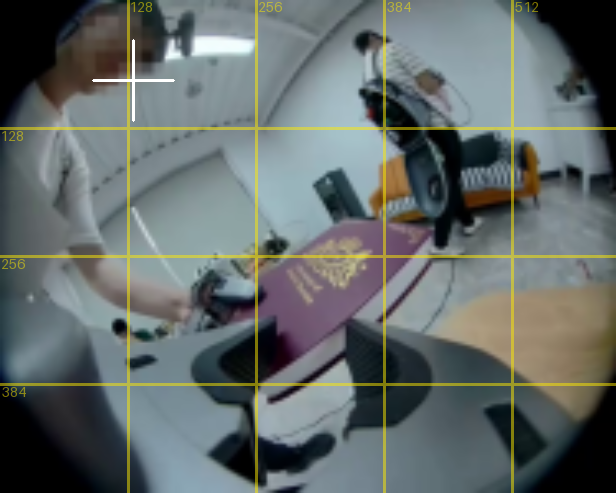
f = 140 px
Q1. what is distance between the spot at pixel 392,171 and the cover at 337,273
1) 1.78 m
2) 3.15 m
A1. 1) 1.78 m

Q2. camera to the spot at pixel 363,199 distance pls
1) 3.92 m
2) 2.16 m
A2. 2) 2.16 m

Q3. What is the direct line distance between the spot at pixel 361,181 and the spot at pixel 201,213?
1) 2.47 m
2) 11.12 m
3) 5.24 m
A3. 1) 2.47 m

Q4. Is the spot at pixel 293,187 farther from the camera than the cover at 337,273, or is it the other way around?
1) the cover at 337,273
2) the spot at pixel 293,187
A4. 2) the spot at pixel 293,187

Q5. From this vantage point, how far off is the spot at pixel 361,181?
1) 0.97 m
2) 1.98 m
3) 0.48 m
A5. 2) 1.98 m

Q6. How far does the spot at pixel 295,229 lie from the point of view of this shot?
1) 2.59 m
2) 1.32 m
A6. 1) 2.59 m

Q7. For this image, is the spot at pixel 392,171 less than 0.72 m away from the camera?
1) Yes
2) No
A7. 2) No

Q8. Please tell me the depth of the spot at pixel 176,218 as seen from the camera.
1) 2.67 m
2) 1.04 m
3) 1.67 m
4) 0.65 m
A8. 3) 1.67 m

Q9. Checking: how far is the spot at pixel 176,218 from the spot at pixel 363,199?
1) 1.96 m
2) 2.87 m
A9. 2) 2.87 m

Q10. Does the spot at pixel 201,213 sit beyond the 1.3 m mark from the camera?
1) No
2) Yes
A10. 2) Yes

